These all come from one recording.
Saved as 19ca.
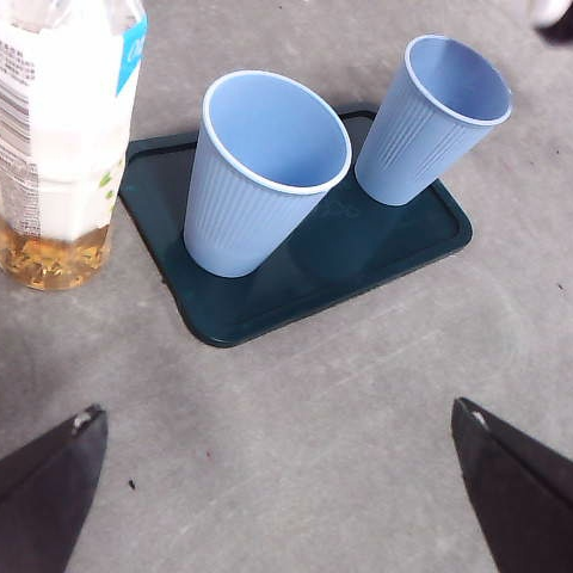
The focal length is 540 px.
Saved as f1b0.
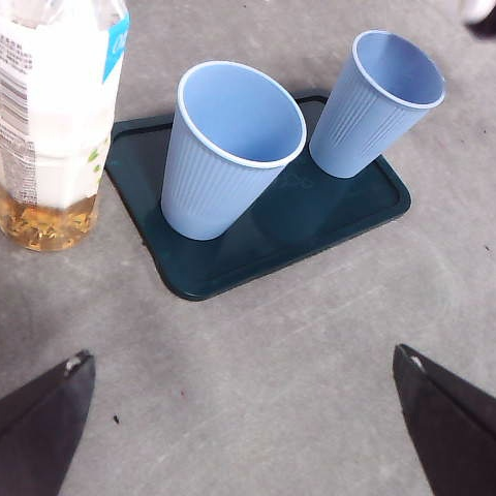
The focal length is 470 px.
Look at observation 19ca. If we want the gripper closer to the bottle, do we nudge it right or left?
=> left
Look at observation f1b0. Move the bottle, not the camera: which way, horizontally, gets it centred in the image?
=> right
